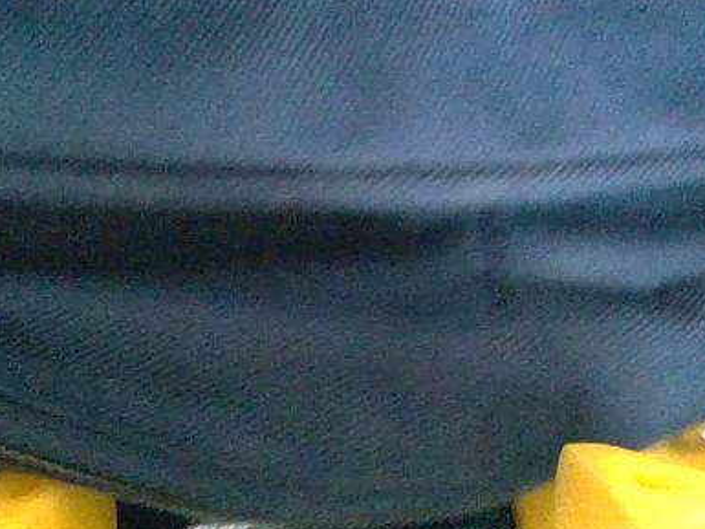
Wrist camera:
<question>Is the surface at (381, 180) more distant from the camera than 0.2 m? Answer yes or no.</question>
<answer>no</answer>
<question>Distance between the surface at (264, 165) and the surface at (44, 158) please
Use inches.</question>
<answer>0.8 in</answer>
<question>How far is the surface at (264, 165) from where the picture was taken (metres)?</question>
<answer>0.067 m</answer>
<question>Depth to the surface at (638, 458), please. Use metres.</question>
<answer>0.086 m</answer>
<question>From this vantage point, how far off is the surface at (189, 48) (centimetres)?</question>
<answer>6.3 cm</answer>
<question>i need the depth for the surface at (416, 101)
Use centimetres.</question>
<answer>7.0 cm</answer>
